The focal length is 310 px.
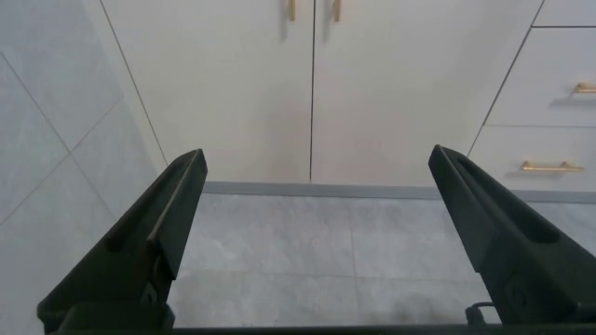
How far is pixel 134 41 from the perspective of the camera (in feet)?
2.043

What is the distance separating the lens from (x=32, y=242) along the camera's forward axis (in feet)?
1.564

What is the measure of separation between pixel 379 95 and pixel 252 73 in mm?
290

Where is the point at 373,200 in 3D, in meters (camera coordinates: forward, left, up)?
(1.019, -0.259, -0.097)

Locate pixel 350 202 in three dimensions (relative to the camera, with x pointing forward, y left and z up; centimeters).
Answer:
(101.5, -18.0, -10.3)

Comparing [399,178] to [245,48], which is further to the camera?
[399,178]

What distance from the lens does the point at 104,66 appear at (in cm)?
63.9

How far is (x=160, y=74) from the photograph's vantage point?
0.676 meters

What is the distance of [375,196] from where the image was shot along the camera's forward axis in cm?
102.4

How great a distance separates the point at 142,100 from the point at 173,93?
0.280ft

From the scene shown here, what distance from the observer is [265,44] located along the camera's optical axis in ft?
2.032

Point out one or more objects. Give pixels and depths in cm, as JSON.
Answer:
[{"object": "floor", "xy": [307, 243], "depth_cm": 91.3}, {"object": "cabinet doors", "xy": [233, 84], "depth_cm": 68.7}]

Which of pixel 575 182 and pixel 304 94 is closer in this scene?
pixel 304 94

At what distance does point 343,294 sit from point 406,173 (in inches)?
14.99

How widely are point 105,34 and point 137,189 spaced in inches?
14.41

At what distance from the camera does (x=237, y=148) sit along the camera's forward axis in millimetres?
826

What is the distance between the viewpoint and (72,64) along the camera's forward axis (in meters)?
0.549

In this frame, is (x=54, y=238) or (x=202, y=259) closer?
(x=54, y=238)
